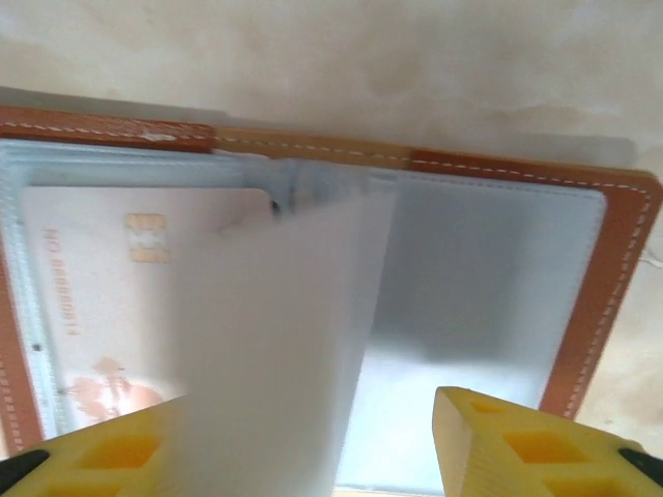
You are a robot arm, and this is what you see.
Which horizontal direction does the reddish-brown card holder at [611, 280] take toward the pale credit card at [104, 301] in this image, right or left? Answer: left
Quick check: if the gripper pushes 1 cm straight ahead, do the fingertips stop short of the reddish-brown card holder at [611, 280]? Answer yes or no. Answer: yes
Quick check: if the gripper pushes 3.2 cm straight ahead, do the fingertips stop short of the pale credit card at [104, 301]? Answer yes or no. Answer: no
